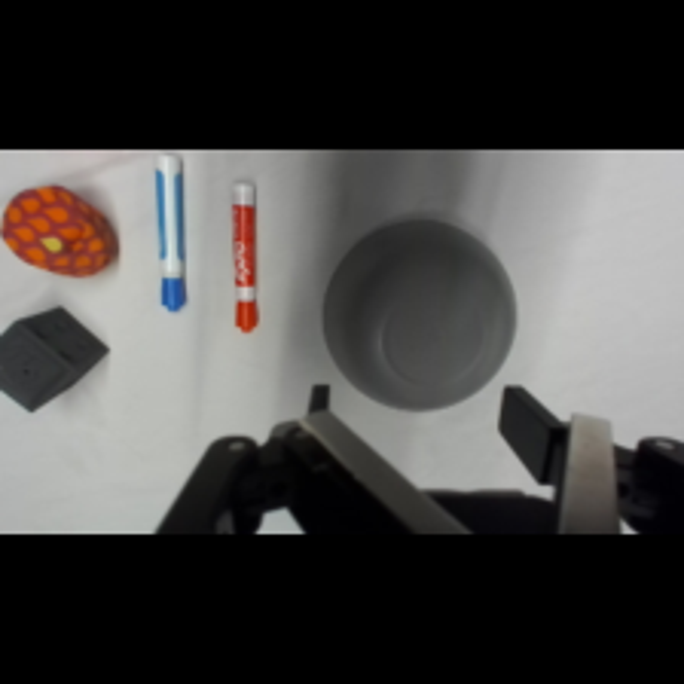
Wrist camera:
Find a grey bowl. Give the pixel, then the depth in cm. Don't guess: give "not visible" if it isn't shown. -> 419,312, 28.4 cm
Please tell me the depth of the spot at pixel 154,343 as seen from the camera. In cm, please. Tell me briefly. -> It's 34.0 cm away.
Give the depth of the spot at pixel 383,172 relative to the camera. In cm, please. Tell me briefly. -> 30.9 cm from the camera.
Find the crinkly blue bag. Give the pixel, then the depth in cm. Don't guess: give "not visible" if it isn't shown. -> not visible
